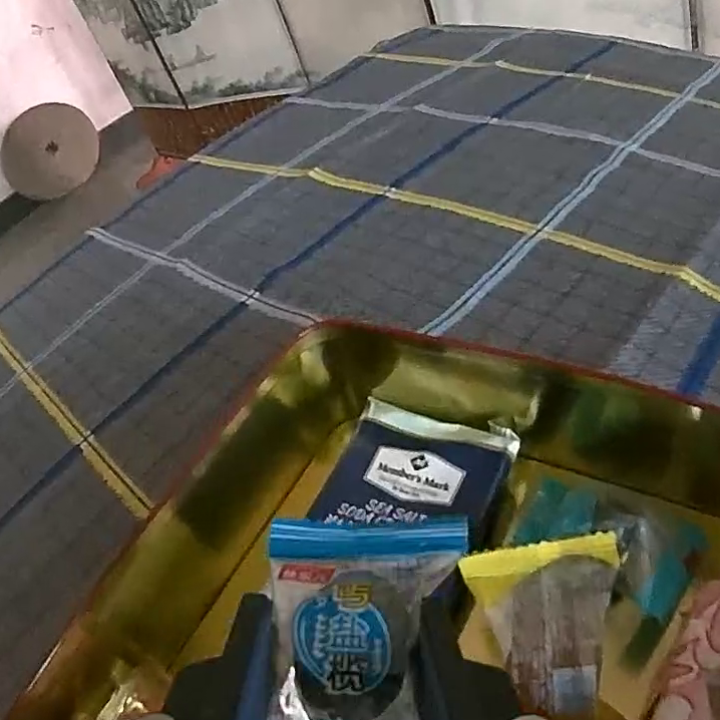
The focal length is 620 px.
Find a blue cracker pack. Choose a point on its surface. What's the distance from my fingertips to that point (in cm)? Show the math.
Where the fingertips would meet: pixel (343, 620), depth ≈ 12.9 cm
Blue cracker pack: pixel (403, 468), depth ≈ 19.0 cm
Ahead = object depth − fingertip depth = 19.0 − 12.9 = 6.1 cm
Right of the fingertips ≈ 1.9 cm
Down from the fingertips ≈ -3.1 cm
Total distance = √(ahead² + right² + down²) = √(6.1² + 1.9² + (-3.1)²) = 7.1 cm
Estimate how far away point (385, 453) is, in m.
0.195
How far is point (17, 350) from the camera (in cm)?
36.0
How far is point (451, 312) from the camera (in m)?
0.259
